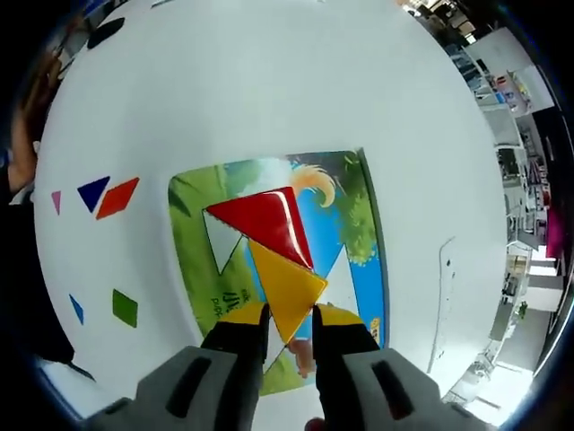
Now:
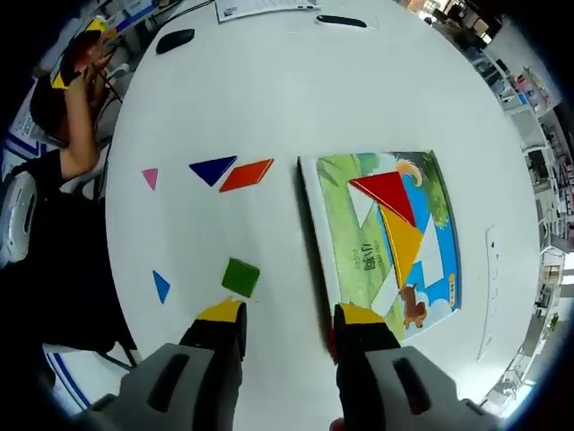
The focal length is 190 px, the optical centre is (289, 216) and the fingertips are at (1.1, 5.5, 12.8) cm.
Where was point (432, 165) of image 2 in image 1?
[360, 171]
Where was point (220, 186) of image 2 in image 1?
[97, 212]
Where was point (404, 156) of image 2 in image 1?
[308, 161]
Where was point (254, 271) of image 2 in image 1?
[134, 304]
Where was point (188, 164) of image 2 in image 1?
[77, 188]
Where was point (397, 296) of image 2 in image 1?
[283, 350]
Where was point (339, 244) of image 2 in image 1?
[195, 292]
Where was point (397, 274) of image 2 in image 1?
[279, 327]
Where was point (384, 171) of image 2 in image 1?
[265, 187]
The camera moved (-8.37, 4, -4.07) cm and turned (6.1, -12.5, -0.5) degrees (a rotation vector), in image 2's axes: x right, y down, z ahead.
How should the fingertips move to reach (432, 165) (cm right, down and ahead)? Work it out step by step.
Match in image 1: (360, 171)
Lens distortion: too large to triangulate
Estimated depth: about 17.5 cm
Right of the camera: about 17.3 cm
Down from the camera: about -6.2 cm
From the fingertips = (right, down, depth) - fingertips = (17.3, -6.2, 17.5) - (1.1, 5.5, 12.8) = (16.2, -11.7, 4.7) cm
Between the fingers? no
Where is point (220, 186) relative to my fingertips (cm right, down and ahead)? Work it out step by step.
Match in image 1: (97, 212)
Lens distortion: too large to triangulate
Estimated depth: about 18.7 cm
Right of the camera: about -7.2 cm
Down from the camera: about -3.2 cm
From the fingertips = (right, down, depth) - fingertips = (-7.2, -3.2, 18.7) - (1.1, 5.5, 12.8) = (-8.3, -8.7, 5.9) cm
Between the fingers? no
